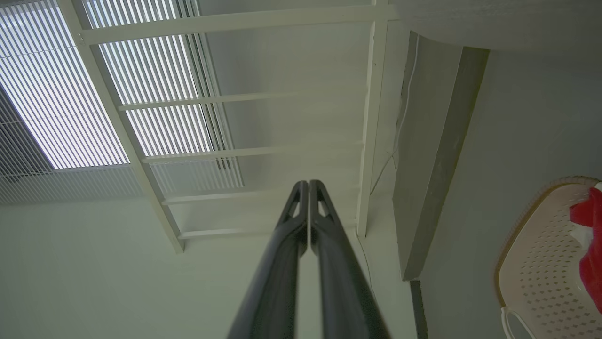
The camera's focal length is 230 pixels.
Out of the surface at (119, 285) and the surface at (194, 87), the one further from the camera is the surface at (119, 285).
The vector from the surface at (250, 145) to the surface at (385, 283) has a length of 87cm.
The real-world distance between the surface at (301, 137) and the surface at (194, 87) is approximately 48cm.
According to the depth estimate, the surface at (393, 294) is 100cm from the camera.
